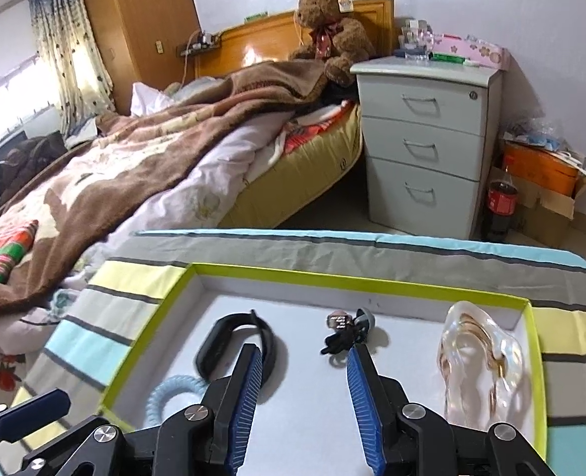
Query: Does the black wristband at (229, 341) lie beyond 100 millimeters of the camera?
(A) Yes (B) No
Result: (A)
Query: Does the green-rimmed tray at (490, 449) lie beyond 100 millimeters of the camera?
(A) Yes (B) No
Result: (B)
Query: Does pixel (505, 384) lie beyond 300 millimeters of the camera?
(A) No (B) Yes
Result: (A)
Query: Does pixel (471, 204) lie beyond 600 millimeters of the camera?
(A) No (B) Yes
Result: (B)
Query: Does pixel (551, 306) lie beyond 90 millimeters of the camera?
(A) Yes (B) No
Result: (A)
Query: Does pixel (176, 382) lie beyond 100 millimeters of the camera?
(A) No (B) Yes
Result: (B)
